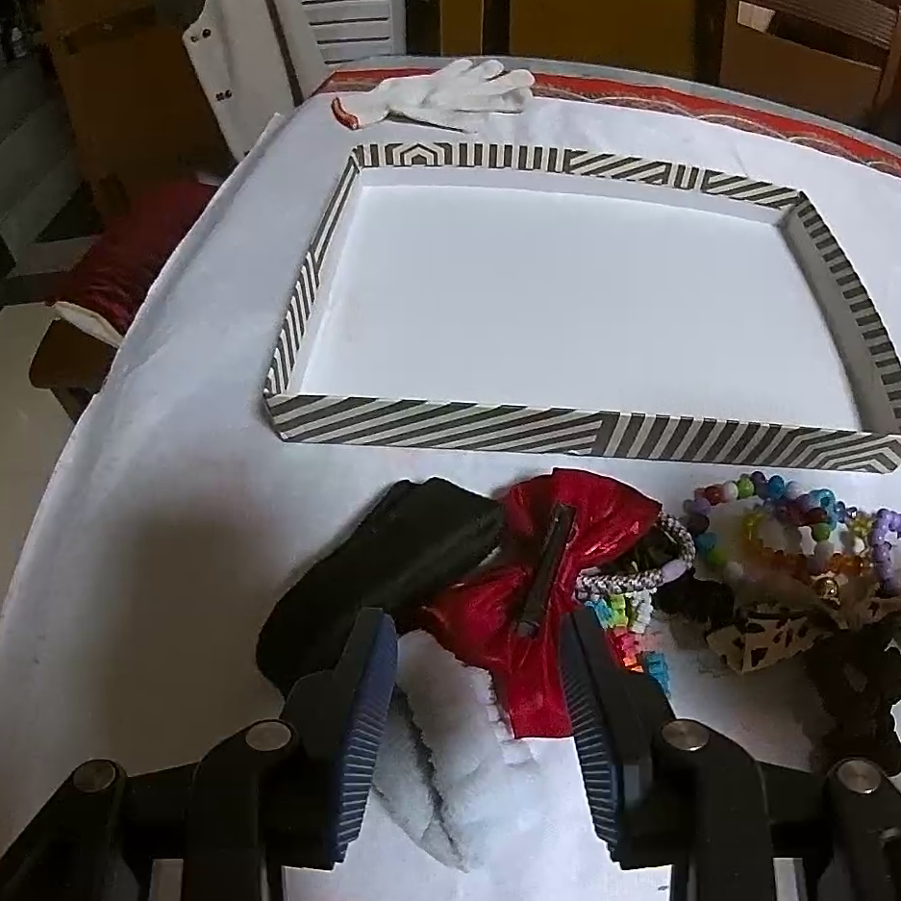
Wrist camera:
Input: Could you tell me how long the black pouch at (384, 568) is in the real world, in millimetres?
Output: 102 mm
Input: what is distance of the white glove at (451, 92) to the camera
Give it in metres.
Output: 0.466 m
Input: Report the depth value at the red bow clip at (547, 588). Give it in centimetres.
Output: 20.6 cm
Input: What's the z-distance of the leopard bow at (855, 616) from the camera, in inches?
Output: 8.5 in
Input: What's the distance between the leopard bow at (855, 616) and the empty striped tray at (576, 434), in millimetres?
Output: 151 mm
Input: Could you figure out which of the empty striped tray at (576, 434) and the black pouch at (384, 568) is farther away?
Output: The empty striped tray
